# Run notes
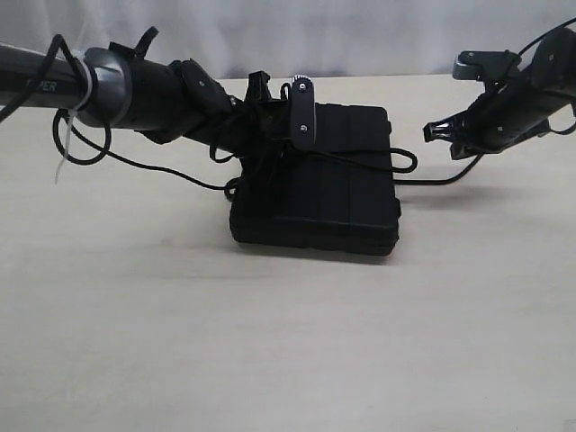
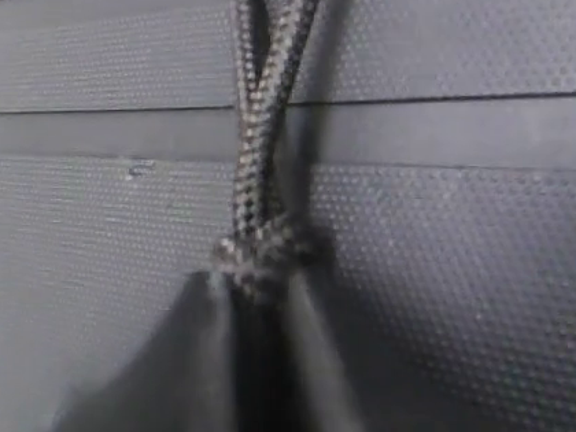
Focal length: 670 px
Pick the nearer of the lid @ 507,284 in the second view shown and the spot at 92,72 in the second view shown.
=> The lid @ 507,284 in the second view shown.
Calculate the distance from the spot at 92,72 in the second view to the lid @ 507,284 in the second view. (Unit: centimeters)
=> ~12.1 centimetres.
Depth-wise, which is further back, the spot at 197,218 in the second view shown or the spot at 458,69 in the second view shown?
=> The spot at 197,218 in the second view shown.
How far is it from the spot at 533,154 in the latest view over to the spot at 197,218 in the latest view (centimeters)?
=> ~7.3 centimetres.
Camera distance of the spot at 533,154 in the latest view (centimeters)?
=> ~11.2 centimetres.
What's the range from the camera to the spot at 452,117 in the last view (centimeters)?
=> ~12.1 centimetres.
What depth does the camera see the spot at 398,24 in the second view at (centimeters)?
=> ~12.9 centimetres.
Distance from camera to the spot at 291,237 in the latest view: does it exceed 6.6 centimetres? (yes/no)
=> Yes.
